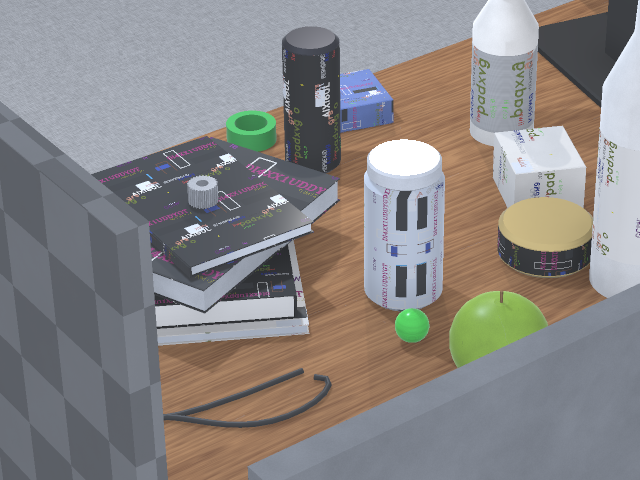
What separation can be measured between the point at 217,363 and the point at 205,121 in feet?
5.631

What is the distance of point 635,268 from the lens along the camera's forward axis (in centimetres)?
165.1

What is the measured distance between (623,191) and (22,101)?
1.915 meters

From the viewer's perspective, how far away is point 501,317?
1534mm

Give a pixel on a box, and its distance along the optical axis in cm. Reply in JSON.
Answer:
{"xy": [538, 165], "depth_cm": 176.8}

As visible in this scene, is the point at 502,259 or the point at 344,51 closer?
the point at 502,259

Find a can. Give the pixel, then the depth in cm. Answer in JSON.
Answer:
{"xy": [312, 98], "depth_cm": 180.6}

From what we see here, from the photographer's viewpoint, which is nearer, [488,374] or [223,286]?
[488,374]

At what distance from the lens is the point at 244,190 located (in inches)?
67.19

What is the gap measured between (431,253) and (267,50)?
1.911 m

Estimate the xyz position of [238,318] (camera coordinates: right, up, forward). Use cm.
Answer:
(-6.8, -6.5, 164.0)

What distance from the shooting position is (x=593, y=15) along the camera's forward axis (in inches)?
82.88

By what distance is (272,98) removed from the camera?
11.020ft

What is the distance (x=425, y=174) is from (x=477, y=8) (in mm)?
2083

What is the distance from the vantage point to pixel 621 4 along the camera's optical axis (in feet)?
6.490

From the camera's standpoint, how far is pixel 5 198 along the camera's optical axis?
1.134 metres

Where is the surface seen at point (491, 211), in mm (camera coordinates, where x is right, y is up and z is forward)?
(157, 26, 1798)

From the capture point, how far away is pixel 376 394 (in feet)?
5.154

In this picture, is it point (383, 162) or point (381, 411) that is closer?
point (381, 411)
